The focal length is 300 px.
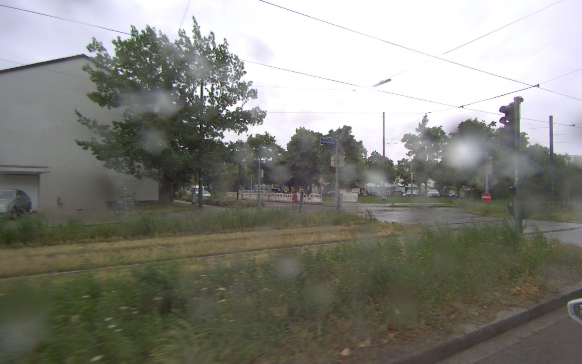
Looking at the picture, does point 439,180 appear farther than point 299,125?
Yes

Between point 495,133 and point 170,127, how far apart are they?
4040 centimetres

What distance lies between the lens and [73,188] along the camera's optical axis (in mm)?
19311

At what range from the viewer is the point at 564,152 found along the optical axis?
6675 cm

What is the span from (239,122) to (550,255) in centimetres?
2485

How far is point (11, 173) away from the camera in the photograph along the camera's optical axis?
701 inches

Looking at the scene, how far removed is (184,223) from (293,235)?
396cm

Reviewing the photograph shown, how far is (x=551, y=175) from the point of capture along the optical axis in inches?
1648

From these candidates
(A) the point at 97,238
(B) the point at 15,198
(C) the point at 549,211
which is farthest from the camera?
(C) the point at 549,211

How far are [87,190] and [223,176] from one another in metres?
56.6

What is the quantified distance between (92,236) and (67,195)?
13584mm

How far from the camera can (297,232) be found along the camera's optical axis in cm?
884

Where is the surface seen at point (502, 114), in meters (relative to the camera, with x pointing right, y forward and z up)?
(5.35, 7.64, 1.72)

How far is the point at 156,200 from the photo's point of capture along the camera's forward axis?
23497 millimetres

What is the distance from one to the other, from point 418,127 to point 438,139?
111 inches

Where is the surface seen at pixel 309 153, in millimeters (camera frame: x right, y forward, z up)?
(2383, 42885, 4174)

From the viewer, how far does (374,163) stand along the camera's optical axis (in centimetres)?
6239

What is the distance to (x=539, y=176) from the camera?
137 ft

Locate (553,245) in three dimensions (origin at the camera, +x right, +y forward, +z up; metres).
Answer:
(5.51, 6.32, -1.24)

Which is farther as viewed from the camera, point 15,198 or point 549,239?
point 15,198

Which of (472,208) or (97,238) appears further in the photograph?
(472,208)

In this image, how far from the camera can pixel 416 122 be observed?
36870 mm

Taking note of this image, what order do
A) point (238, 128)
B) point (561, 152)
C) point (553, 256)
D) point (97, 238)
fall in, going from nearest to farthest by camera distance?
point (553, 256) → point (97, 238) → point (238, 128) → point (561, 152)
